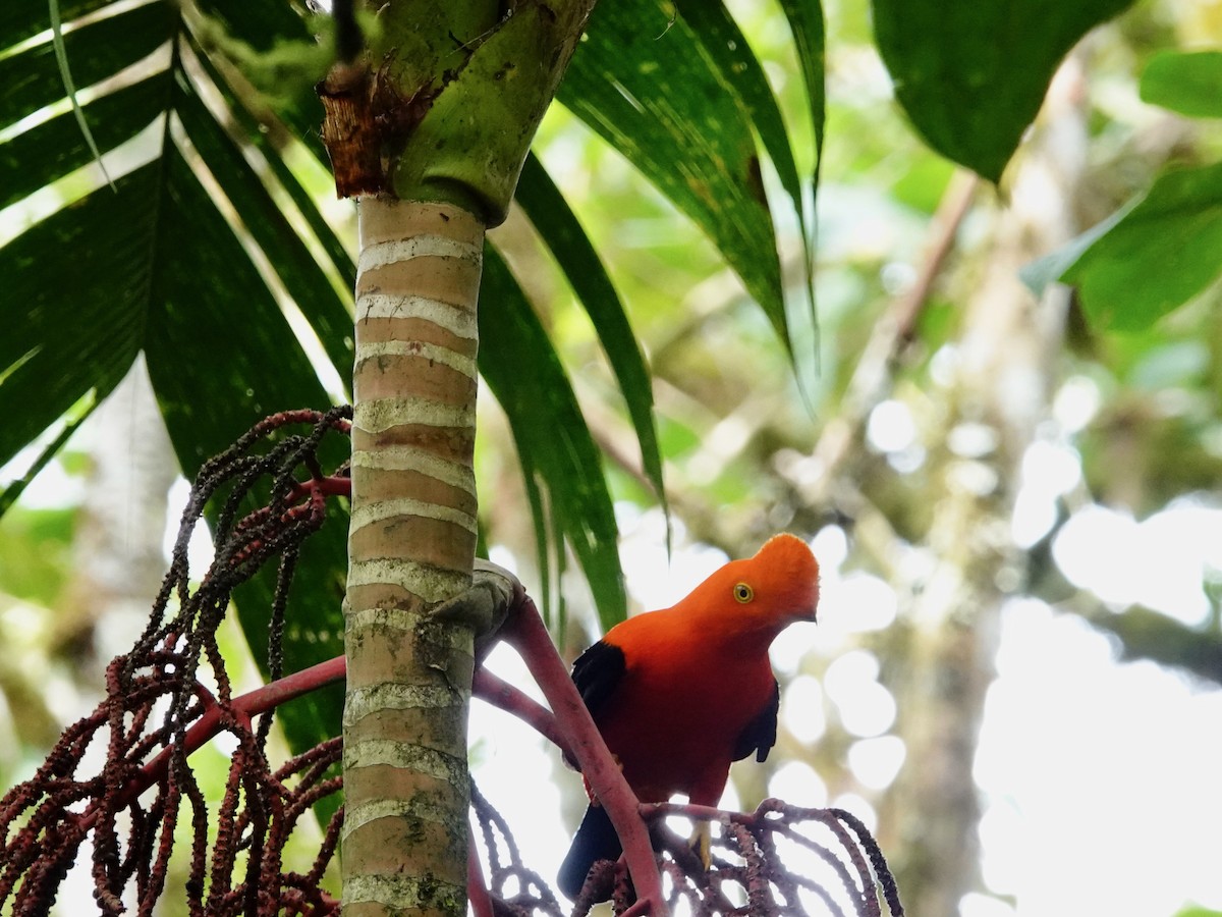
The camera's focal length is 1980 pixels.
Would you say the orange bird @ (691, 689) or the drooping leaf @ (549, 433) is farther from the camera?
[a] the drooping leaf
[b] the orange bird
[b] the orange bird
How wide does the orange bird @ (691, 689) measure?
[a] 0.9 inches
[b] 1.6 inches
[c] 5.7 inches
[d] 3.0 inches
[c] 5.7 inches
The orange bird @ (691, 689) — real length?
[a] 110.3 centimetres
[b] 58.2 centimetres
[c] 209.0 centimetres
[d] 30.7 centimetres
[d] 30.7 centimetres
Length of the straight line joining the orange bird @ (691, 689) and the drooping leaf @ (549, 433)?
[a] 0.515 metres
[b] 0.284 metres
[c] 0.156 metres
[b] 0.284 metres
